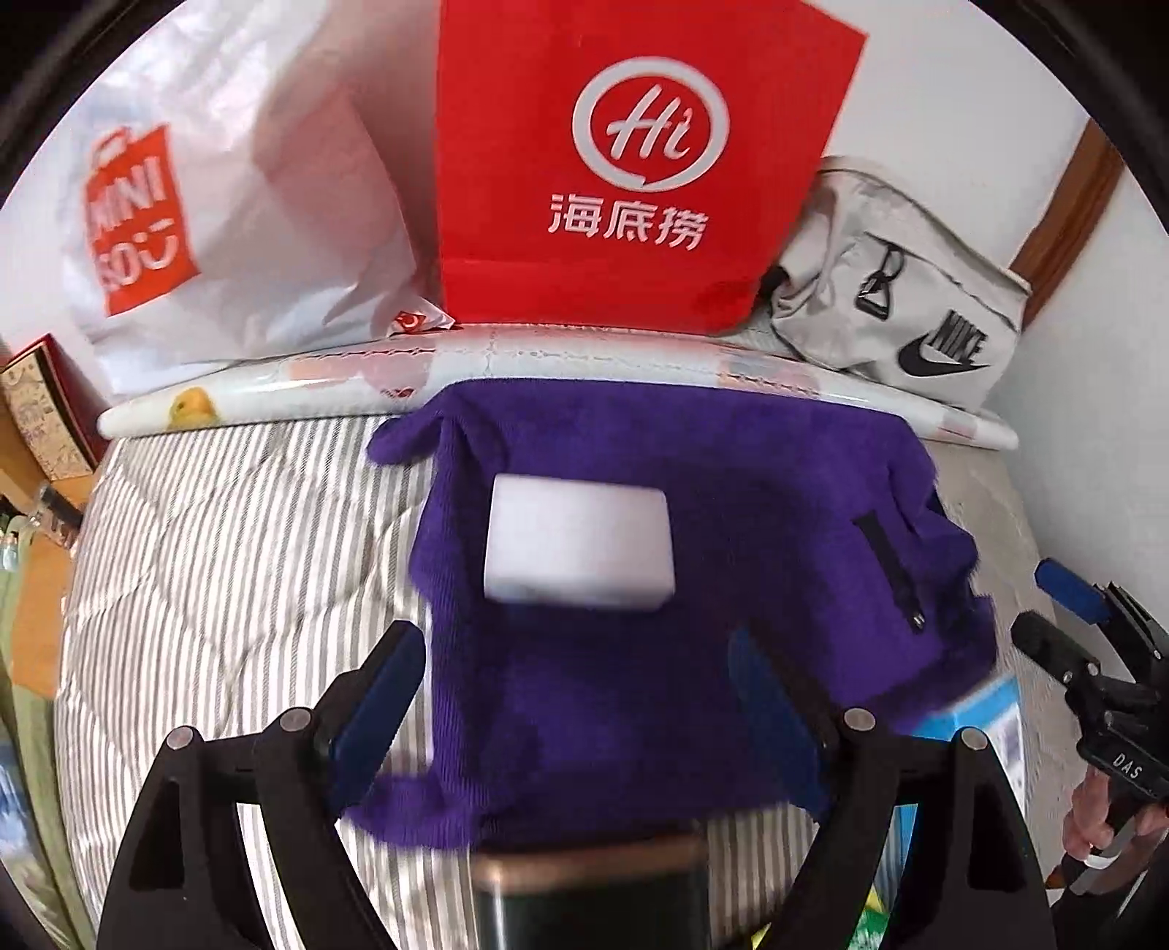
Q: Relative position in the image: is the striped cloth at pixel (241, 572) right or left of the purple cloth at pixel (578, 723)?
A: left
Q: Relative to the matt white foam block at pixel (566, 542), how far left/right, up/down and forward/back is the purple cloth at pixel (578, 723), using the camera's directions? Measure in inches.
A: right 0.2 inches, then down 3.1 inches, then back 0.4 inches
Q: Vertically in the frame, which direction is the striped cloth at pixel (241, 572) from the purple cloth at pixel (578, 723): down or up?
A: up
